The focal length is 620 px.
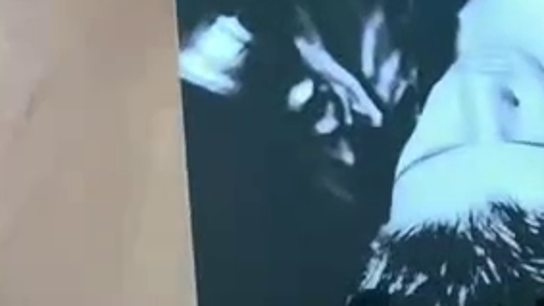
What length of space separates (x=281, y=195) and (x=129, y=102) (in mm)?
33

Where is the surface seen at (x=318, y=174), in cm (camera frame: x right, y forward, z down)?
(0.9, 11.6, 0.4)

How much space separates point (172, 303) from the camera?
0.350ft

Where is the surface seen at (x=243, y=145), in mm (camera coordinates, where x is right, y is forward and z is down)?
(-5, 120, -1)

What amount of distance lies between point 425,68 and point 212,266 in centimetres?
5.8

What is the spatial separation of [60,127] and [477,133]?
0.077 metres

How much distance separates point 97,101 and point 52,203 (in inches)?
0.82

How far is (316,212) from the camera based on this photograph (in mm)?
113

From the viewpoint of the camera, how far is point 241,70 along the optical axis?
0.127 meters

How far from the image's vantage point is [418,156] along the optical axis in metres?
0.117

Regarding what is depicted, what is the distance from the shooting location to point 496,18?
0.131 m

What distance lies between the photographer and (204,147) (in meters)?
0.120

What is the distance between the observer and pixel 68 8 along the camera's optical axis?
0.440 feet

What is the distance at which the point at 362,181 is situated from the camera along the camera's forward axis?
11.5 cm

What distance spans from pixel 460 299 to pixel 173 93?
66 mm

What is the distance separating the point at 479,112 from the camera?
121mm

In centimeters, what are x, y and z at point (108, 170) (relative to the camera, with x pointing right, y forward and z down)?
(-2.8, 11.8, 0.3)
